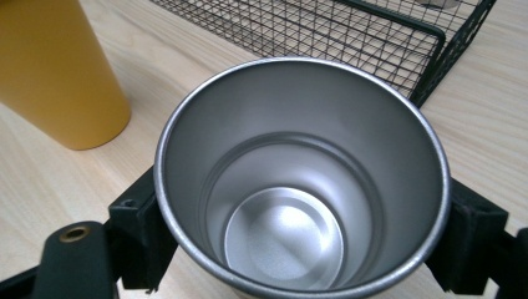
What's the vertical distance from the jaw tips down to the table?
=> 6.6 cm.
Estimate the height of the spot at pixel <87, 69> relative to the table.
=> 5.9 cm.
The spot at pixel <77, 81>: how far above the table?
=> 5.7 cm.
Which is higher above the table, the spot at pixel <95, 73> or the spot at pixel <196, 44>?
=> The spot at pixel <95, 73>.
